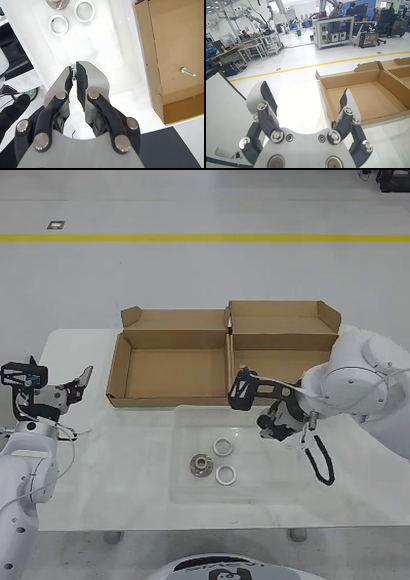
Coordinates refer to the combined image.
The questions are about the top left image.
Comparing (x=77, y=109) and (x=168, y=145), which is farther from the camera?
(x=168, y=145)

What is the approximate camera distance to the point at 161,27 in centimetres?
26.1

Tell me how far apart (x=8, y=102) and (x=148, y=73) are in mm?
1586

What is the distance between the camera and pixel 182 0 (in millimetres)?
236

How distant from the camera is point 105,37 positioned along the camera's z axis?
0.260m

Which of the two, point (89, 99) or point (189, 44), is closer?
point (89, 99)

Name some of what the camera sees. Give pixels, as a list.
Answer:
- small bolt (73, 73)

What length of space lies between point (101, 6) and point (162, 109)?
295mm

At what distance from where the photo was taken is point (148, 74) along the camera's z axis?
1.026ft

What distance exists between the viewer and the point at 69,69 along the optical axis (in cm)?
11.5

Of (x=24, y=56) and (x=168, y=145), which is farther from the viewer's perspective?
(x=168, y=145)

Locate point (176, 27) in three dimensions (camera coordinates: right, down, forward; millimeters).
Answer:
(182, -136, 265)

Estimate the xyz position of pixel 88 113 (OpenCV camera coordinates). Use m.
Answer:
(-0.012, 0.025, 0.092)

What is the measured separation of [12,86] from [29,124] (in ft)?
2.699

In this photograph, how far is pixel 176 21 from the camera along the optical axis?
25.8cm

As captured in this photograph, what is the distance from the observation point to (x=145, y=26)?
21.9 centimetres

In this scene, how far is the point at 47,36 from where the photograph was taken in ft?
0.801

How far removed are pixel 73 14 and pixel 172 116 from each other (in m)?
0.378
